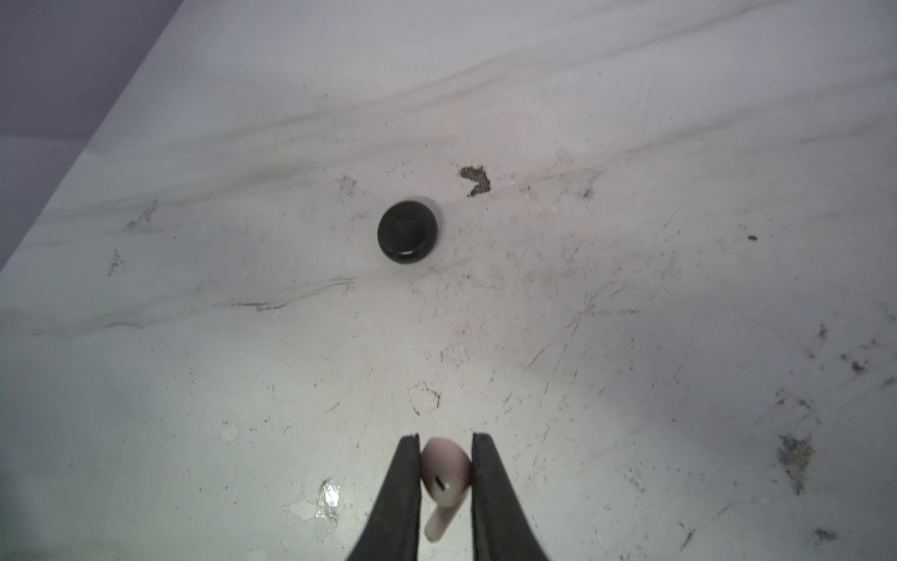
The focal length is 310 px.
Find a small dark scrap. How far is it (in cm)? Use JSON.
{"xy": [474, 174], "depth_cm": 27.0}
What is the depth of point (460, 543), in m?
0.197
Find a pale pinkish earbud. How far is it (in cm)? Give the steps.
Pixel: (446, 474)
Opposite edges: (445, 438), (449, 523)
Size in the image = sqrt((449 - 445)^2 + (523 - 438)^2) = 85 px
Real size: about 2.6 cm
Distance = focal length * real size / size in the image = 310 * 2.6 / 85 = 9.5 cm
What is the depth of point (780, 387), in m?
0.184
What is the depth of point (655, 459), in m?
0.188
